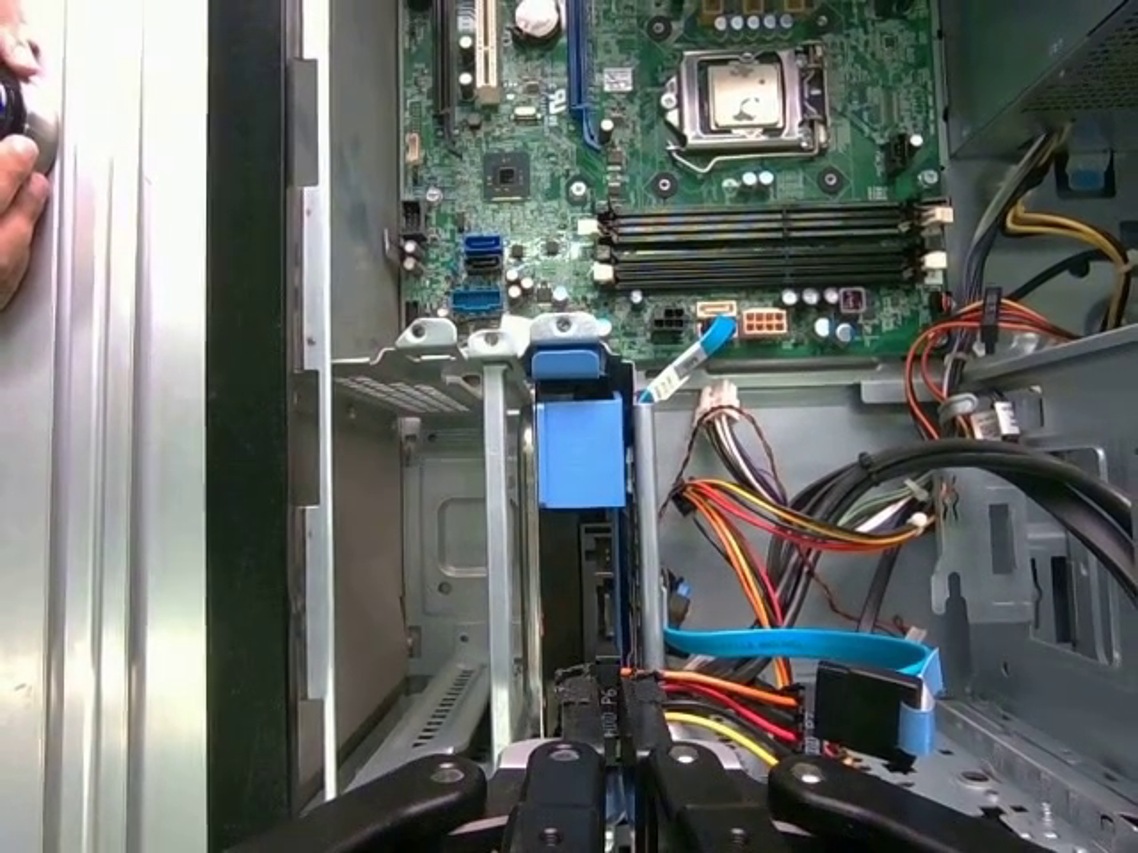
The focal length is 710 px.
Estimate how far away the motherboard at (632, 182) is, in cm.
32.8
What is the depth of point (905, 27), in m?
0.326
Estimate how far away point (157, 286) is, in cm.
34.4
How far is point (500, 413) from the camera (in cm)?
17.9
